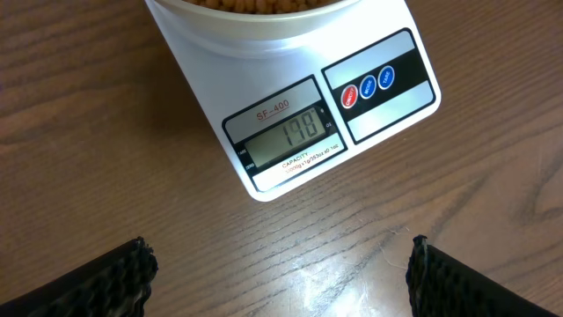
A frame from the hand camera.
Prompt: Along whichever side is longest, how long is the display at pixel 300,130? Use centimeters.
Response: 5.2 centimeters

